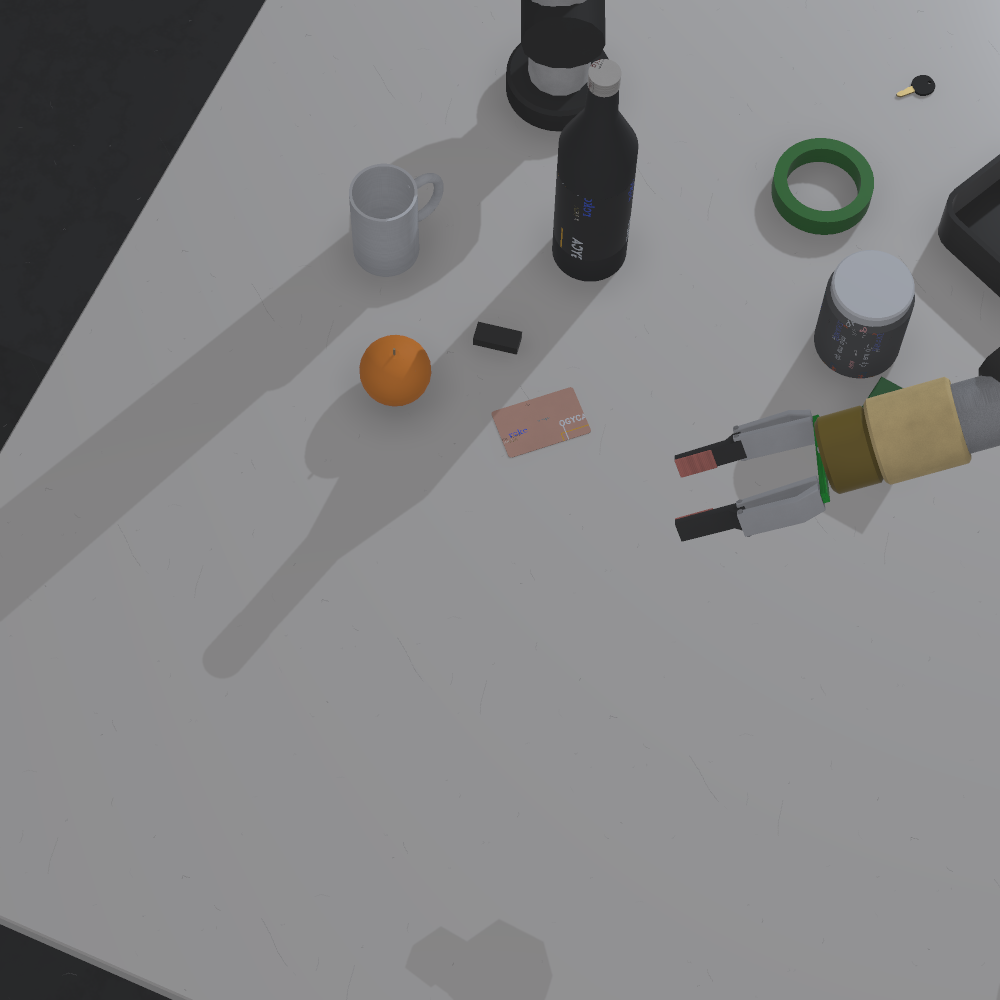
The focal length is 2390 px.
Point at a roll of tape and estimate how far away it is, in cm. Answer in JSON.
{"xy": [828, 155], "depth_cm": 247.2}
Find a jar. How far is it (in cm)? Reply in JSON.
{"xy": [864, 314], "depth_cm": 227.1}
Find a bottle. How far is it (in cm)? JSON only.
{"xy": [595, 182], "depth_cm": 225.5}
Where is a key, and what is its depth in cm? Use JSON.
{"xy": [919, 87], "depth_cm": 252.3}
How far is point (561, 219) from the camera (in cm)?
234.4
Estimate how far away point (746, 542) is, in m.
2.29
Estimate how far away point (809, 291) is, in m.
2.42
